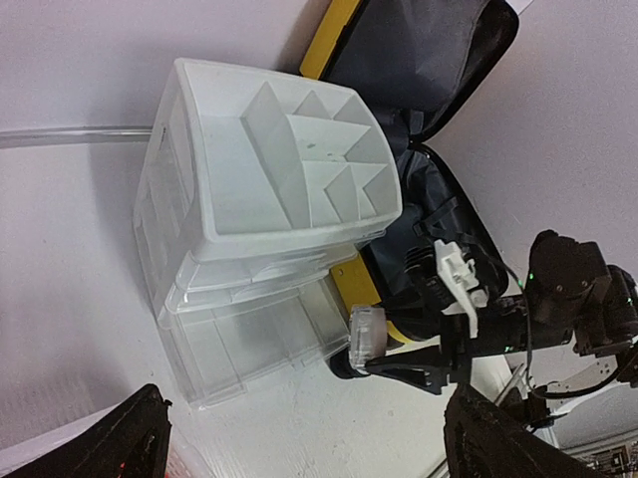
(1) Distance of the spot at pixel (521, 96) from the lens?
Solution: 67.2 cm
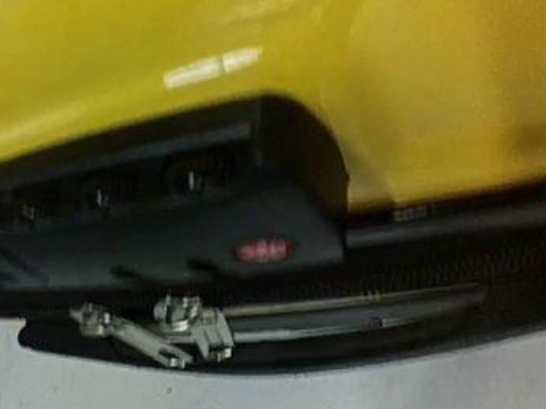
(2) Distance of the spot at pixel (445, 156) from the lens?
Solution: 8.7 cm
